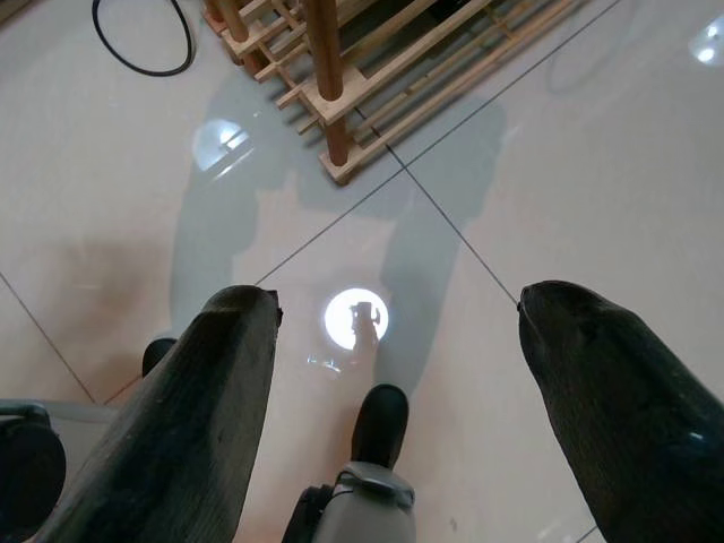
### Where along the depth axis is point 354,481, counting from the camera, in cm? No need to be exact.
31

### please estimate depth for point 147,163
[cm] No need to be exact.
71

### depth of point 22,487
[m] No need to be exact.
0.31

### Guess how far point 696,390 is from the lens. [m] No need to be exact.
0.06

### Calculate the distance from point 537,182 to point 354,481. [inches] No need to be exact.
22

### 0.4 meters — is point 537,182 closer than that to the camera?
No.

